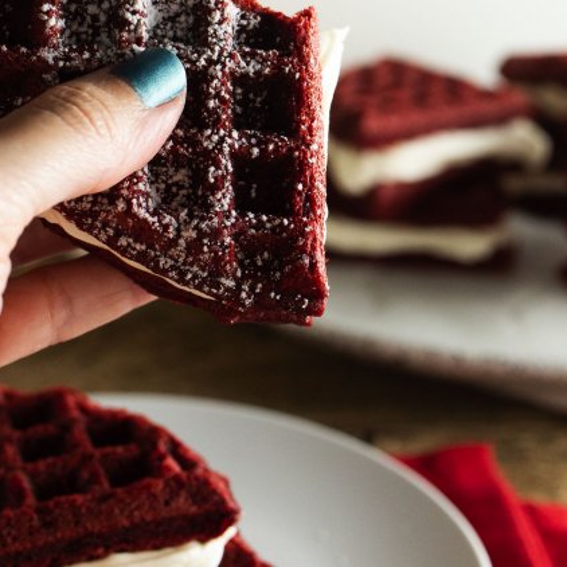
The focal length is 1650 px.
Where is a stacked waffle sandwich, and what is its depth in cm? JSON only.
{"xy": [425, 164], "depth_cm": 72.6}
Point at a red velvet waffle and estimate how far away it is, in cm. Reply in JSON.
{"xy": [113, 3], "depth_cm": 36.7}
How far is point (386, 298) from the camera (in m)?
0.674
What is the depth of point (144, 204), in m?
0.365
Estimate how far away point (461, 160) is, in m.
0.744
